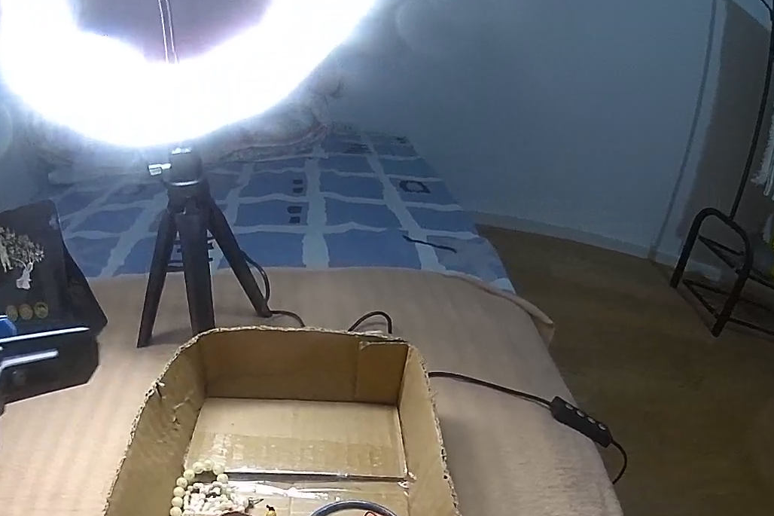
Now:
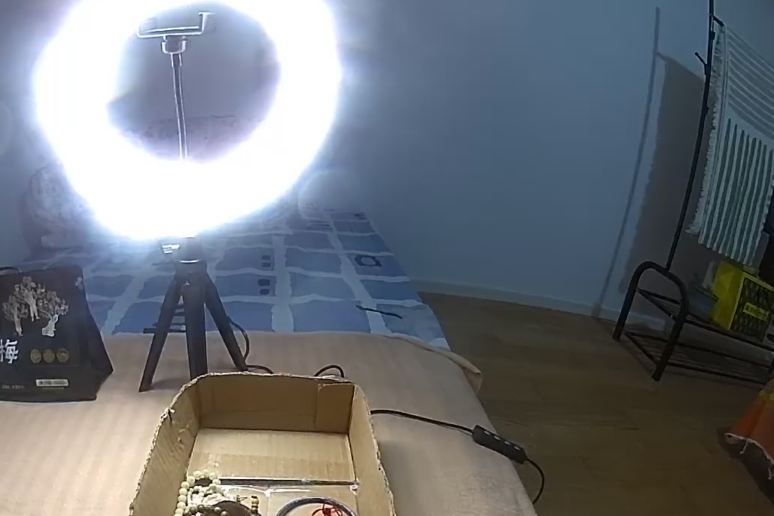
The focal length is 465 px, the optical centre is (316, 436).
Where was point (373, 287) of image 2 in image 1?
[422, 215]
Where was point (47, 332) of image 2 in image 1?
[22, 284]
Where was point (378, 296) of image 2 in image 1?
[428, 226]
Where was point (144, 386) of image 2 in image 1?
[142, 341]
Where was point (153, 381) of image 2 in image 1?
[154, 334]
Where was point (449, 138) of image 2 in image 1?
[498, 61]
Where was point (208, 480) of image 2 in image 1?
[212, 475]
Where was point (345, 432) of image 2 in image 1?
[394, 403]
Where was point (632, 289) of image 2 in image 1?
[693, 235]
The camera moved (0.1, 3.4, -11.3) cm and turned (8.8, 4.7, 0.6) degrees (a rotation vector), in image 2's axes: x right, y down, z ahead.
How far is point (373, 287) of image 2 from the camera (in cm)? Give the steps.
Match in image 1: (422, 215)
Lens distortion: too large to triangulate
Estimated depth ≈ 88.8 cm
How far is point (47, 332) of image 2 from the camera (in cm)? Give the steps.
Match in image 1: (22, 284)
Lens distortion: too large to triangulate
Estimated depth ≈ 47.1 cm
